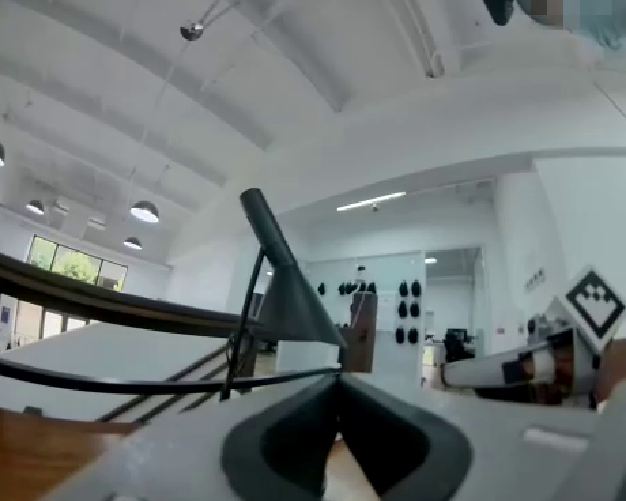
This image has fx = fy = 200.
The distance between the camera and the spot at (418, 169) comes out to 1.46 metres.
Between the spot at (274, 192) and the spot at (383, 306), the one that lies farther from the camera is the spot at (383, 306).
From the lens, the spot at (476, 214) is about 2.83 metres away.
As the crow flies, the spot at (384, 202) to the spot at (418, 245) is 1.25 metres.
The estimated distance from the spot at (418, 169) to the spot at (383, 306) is 2.46 metres.
